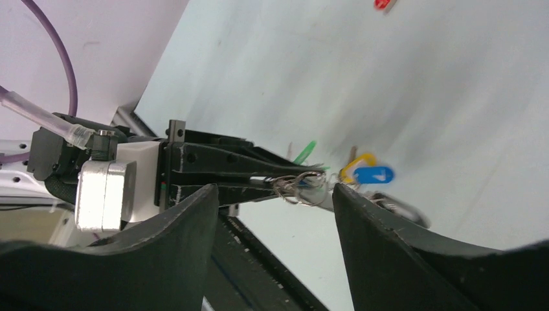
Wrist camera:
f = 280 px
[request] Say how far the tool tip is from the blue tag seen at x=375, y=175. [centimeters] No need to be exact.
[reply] 24 centimetres
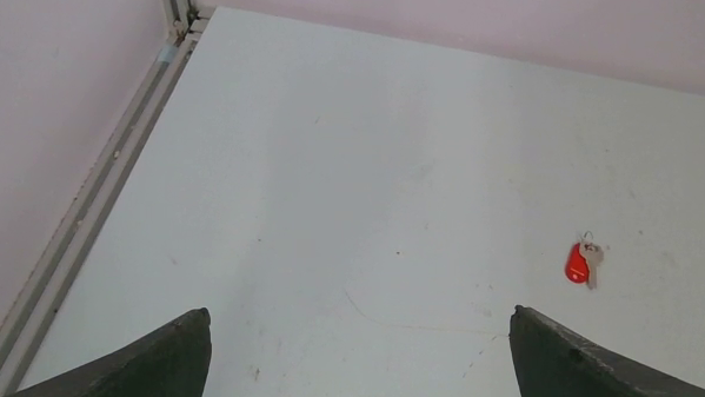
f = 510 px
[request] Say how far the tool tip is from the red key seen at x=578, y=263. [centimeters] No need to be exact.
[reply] 40 centimetres
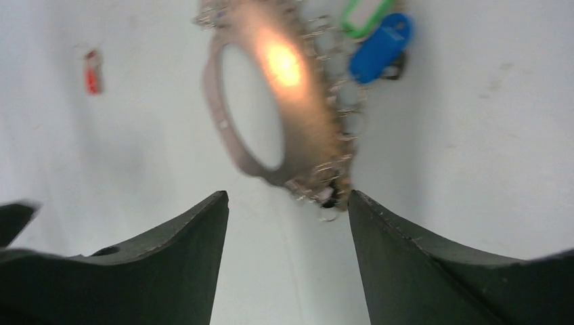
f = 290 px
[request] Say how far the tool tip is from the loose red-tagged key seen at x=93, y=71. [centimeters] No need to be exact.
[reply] 33 centimetres
